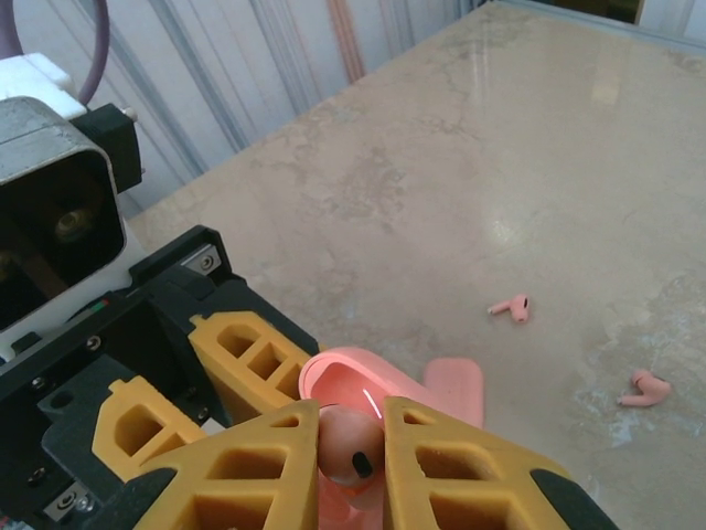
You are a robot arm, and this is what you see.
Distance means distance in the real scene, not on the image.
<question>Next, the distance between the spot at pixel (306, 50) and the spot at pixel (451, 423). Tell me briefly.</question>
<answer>They're about 0.675 meters apart.</answer>
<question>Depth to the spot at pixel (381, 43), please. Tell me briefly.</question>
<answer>I'd estimate 0.710 meters.</answer>
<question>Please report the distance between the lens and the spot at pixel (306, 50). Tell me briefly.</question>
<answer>I'd estimate 0.651 meters.</answer>
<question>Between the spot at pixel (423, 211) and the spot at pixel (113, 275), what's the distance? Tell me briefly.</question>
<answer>~0.349 meters</answer>
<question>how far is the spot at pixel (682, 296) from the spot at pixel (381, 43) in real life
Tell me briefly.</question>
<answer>0.578 meters or so.</answer>
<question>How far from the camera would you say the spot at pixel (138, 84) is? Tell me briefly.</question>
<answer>The spot at pixel (138, 84) sits about 0.560 meters away.</answer>
